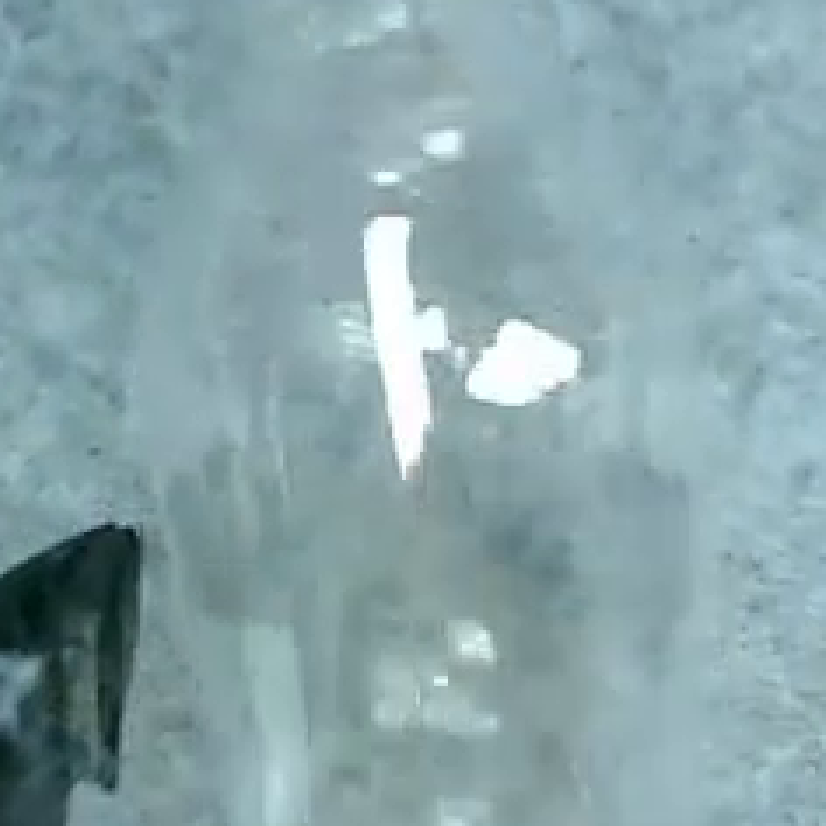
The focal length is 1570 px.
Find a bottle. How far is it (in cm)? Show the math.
Pixel: (411, 362)
Endpoints: (155, 500), (694, 500)
Size in the image = 694 − 155 = 539 px
Actual size ≈ 5.1 cm
Depth = focal length × actual size ÷ size in the image = 1570 × 5.1 ÷ 539 = 14.9 cm
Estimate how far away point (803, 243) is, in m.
0.133
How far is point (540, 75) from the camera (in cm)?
12.8
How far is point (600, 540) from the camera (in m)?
0.149
